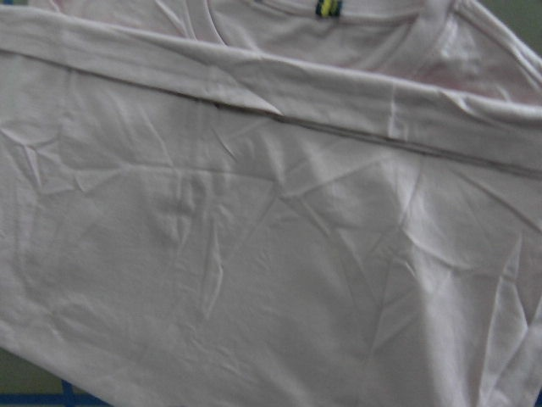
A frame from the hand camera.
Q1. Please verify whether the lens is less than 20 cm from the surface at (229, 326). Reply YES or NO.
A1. NO

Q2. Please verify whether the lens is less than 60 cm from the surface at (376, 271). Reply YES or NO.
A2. YES

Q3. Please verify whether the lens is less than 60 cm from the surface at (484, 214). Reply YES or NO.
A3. YES

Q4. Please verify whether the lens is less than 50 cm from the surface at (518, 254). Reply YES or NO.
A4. YES

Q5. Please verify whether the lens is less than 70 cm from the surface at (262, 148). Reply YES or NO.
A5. YES

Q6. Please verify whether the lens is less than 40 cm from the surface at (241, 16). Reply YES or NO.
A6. YES

